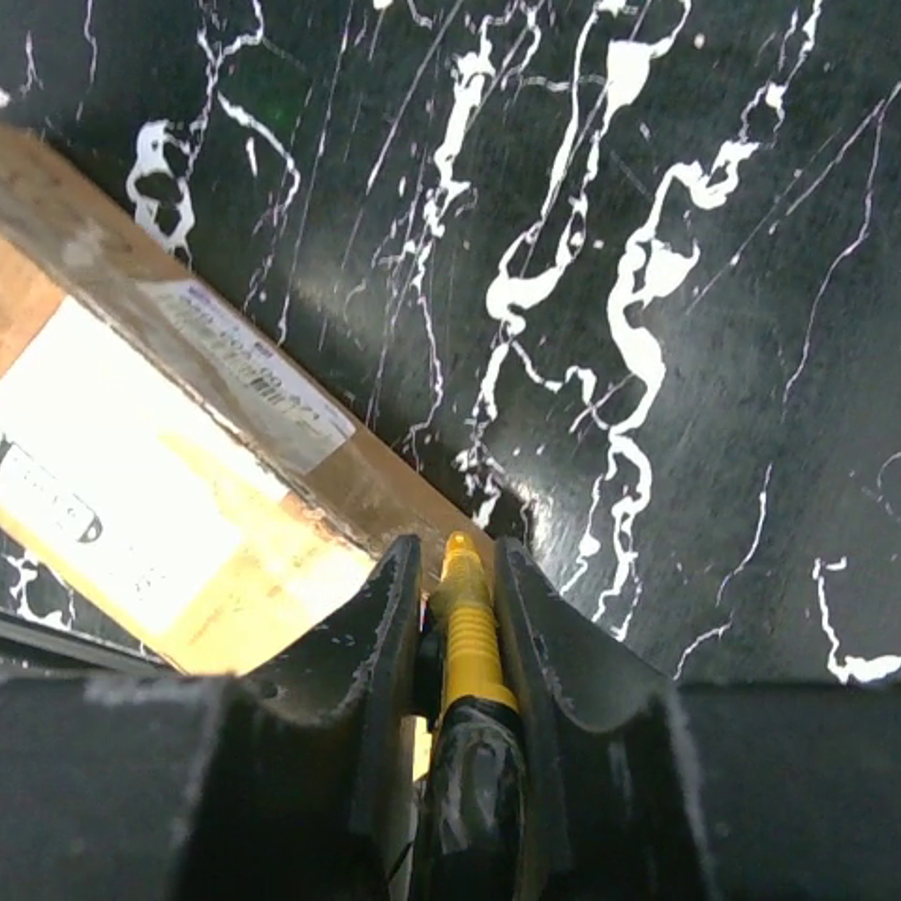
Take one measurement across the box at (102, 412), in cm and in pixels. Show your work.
Physical span ≈ 9.8 cm
Opposite edges: (4, 526), (209, 289)
Span in the image = √((209 − 4)² + (526 − 289)²) = 313 px
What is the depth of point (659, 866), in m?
0.033
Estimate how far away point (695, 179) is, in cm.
23.2
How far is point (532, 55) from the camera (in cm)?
22.8
